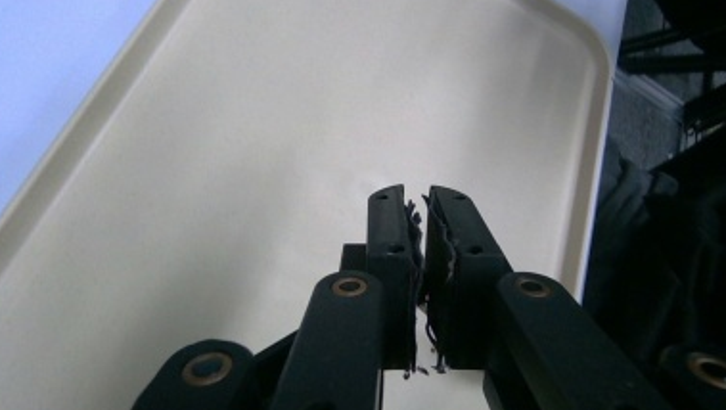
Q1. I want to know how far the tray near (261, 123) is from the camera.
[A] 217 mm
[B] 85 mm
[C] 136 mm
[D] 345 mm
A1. A

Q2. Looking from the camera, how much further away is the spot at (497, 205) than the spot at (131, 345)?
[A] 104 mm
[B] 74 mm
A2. B

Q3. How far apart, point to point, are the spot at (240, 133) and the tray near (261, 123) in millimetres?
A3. 12 mm.

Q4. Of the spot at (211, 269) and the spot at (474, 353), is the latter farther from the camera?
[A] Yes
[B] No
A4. B

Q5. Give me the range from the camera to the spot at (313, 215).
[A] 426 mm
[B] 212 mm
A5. B

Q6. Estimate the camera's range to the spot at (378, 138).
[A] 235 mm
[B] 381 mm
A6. A

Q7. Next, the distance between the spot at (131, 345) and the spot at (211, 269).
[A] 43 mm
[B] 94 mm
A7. A

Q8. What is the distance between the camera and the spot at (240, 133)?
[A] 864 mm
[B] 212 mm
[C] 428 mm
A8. B

